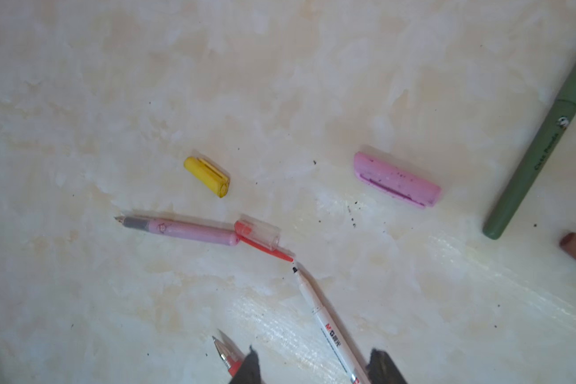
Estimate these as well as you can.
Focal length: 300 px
Two claims: the dark green pen at (562,115) is to the left of the pink pen at (180,228), or the dark green pen at (562,115) is to the right of the pink pen at (180,228), from the camera's view. Which direction appears in the false claim: left or right?
Answer: Left.
If an object sitting exactly at the photo's centre swapped places with the lilac cap at (396,178), which way would the lilac cap at (396,178) move, left or right?
Answer: Left.
Looking through the wrist camera, on which side of the gripper would you not find the lilac cap at (396,178): left or right?
Answer: Left.
If the two objects were slid sideways until they lined up along the camera's line of sight, which would be blocked from view, the pink pen at (180,228) or the dark green pen at (562,115)?
Answer: The pink pen.
Which direction, left or right in the image, do you nudge the dark green pen at (562,115) to move it farther from the pink pen at (180,228)?
Answer: Right.
